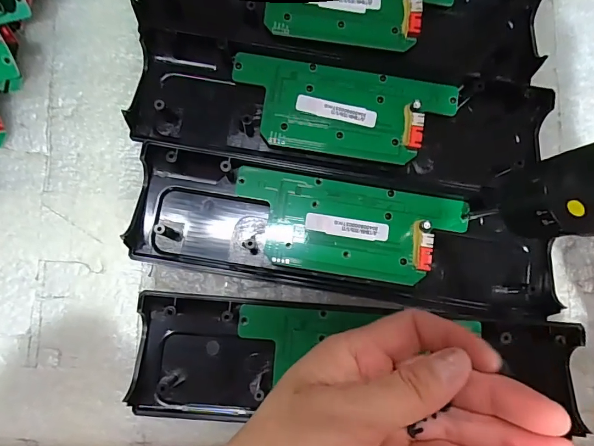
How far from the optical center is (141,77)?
24.6 cm

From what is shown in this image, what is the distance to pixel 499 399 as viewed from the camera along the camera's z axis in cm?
15.1

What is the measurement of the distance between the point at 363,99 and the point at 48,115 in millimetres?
193

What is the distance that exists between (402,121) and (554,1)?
140 millimetres

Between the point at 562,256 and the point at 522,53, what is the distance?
132mm

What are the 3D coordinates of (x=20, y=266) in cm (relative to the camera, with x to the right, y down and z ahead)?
(-16.4, 2.6, 23.7)

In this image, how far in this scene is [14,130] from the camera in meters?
0.243

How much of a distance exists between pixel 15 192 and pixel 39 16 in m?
0.114

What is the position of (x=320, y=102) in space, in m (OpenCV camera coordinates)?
(0.015, -0.073, 0.243)

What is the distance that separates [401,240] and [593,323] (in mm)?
133

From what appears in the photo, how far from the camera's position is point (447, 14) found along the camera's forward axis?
257 mm

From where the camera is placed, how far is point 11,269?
0.776ft

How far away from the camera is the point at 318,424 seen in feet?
0.462

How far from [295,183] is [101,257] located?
12.5 cm

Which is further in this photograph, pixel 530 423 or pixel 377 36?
pixel 377 36

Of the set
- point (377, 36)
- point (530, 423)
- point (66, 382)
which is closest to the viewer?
point (530, 423)

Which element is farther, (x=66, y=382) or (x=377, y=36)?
(x=377, y=36)

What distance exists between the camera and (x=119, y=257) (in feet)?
0.786

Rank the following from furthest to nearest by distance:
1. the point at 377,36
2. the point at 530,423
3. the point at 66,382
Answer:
the point at 377,36 → the point at 66,382 → the point at 530,423

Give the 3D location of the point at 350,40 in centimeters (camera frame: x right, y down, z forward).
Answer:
(3.3, -11.3, 24.9)

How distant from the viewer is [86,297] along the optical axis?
0.771ft

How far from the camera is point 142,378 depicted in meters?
0.221
